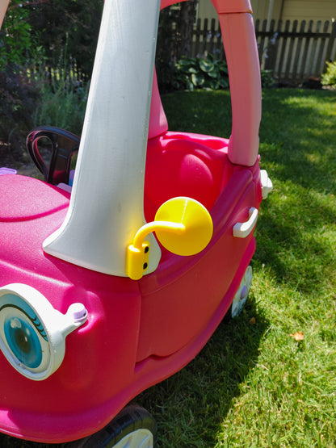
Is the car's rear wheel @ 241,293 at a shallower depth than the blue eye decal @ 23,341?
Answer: No.
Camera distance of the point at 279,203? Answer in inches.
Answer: 86.7
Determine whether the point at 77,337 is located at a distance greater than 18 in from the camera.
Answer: Yes.
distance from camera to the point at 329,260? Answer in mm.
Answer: 1843
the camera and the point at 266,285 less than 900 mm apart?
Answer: No.
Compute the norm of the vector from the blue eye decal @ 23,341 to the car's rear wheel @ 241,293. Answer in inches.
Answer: 28.4
